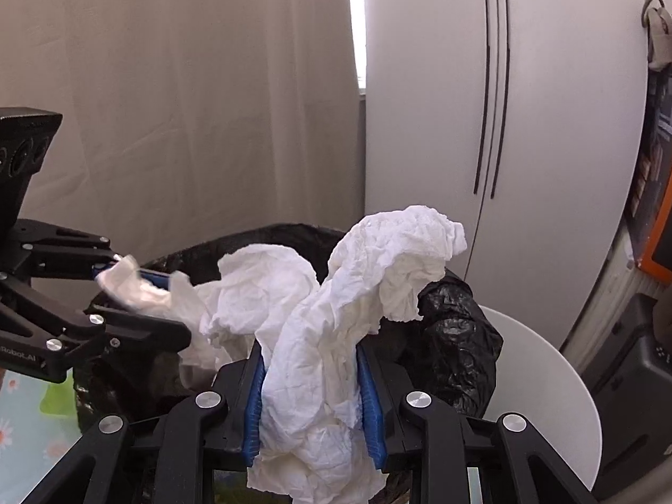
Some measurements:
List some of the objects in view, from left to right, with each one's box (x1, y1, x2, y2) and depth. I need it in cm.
- green plastic object: [39, 371, 76, 417], 28.8 cm
- white trash bin: [482, 307, 602, 489], 27.1 cm

